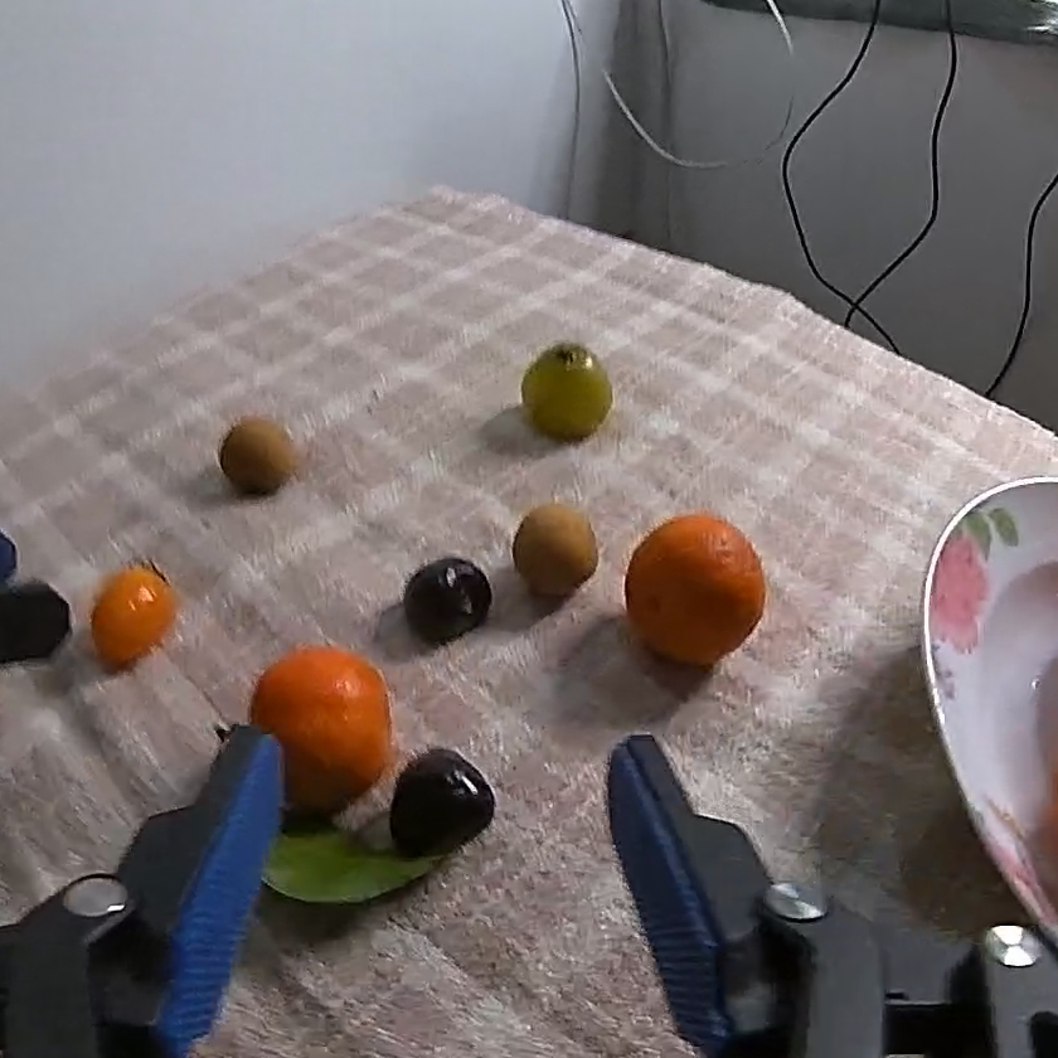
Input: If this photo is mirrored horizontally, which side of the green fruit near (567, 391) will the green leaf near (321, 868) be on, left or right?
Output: Right
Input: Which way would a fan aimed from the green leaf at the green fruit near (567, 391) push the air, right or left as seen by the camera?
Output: Right
